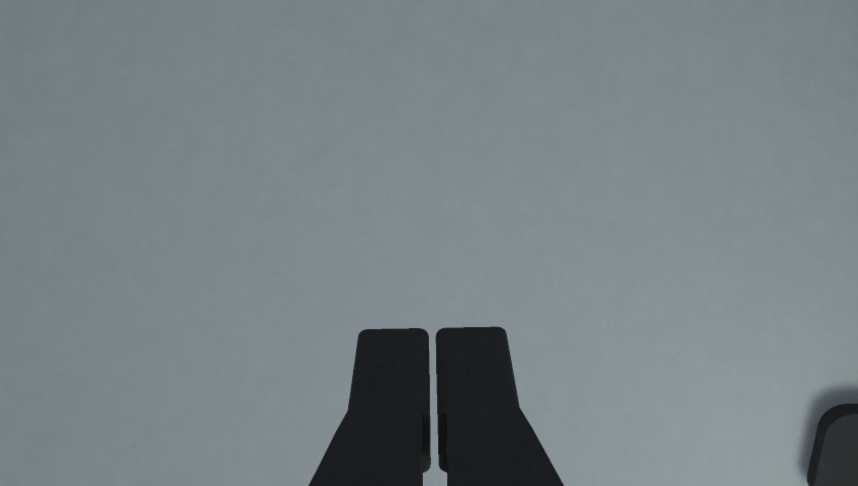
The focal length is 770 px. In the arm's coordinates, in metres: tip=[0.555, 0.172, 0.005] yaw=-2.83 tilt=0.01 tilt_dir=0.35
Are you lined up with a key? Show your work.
Key: pixel (836, 449)
Spot straight below the gripper: (433, 219)
Offset right in the picture ~ 0.083 m
Offset up in the picture ~ -0.052 m
Picture right, in the arm's axes = (cos(yaw), sin(yaw)) = (cos(-2.83), sin(-2.83)) = (-0.952, -0.307)
Picture up, in the arm's axes = (-sin(yaw), cos(yaw)) = (0.307, -0.952)
Move = offset right * picture right + offset up * picture up = 0.083 * (-0.952, -0.307) + (-0.052) * (0.307, -0.952) = (-0.095, 0.024) m
Target = tip + move = (0.555, 0.172) + (-0.095, 0.024) = (0.460, 0.196) m
Length of the move = sqrt((-0.095)**2 + 0.024**2) = 0.098 m
Lined up (within 0.02 m)? 0.098 >= 0.02, so no
